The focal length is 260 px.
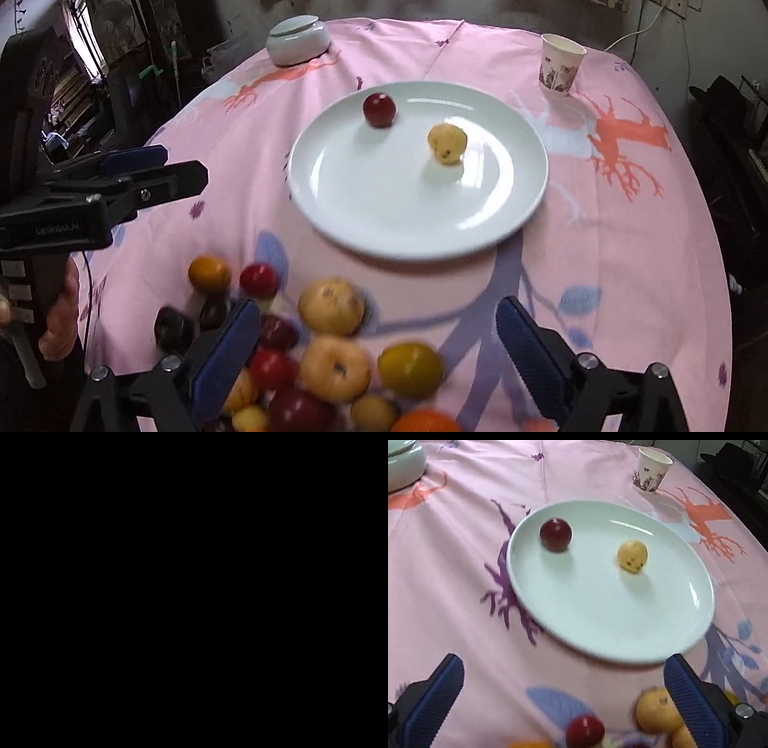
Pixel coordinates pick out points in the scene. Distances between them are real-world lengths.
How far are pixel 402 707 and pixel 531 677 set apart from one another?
16.4 cm

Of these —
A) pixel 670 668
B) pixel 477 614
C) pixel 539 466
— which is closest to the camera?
pixel 670 668

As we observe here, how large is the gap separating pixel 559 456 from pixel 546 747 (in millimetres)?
557

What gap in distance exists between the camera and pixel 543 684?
8.88 inches

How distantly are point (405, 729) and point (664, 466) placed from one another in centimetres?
52.4

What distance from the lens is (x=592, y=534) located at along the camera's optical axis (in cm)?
36.4

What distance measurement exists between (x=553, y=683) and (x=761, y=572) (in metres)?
0.41

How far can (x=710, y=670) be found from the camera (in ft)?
0.88

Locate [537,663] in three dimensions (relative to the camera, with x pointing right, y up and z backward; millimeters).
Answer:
(-37, -64, -237)

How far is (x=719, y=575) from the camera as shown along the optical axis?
372 mm

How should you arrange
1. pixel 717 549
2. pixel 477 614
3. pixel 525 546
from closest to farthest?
pixel 477 614, pixel 525 546, pixel 717 549

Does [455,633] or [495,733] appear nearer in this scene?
[495,733]

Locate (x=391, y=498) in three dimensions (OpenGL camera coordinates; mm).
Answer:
(-328, 167, -357)

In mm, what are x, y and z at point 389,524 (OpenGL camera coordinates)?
(-284, 102, -313)

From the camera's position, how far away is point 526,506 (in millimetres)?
393

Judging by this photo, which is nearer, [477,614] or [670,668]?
[670,668]

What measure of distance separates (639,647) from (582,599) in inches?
3.18

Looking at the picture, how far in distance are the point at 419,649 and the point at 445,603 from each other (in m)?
0.06

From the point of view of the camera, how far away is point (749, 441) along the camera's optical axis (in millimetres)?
1059

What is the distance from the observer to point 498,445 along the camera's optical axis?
527 mm

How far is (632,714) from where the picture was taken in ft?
0.73

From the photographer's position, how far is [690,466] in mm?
1250
